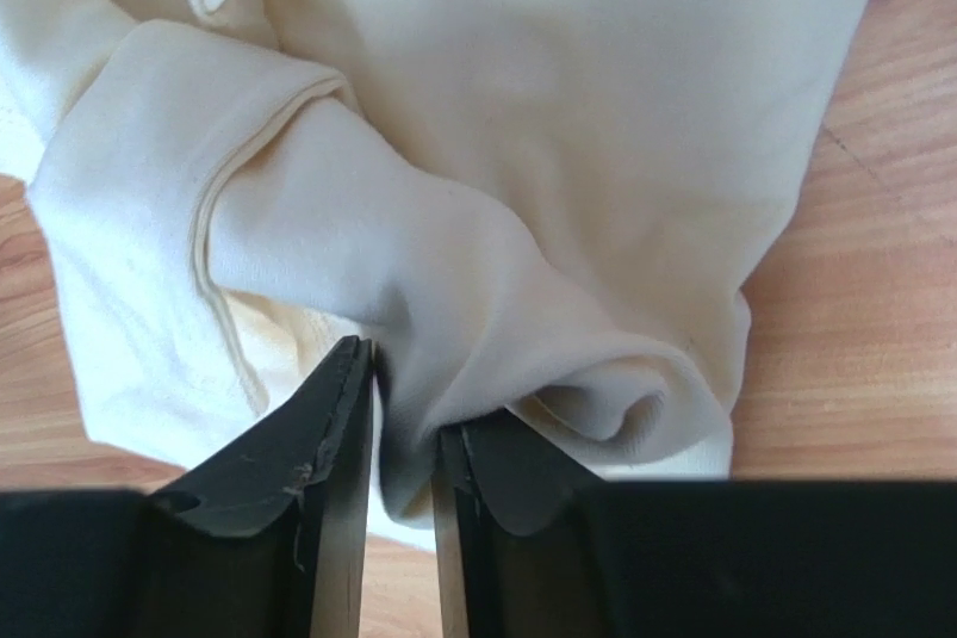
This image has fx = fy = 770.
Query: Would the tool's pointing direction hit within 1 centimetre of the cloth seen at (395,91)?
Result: nope
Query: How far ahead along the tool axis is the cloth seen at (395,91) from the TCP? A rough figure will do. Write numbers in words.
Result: five centimetres
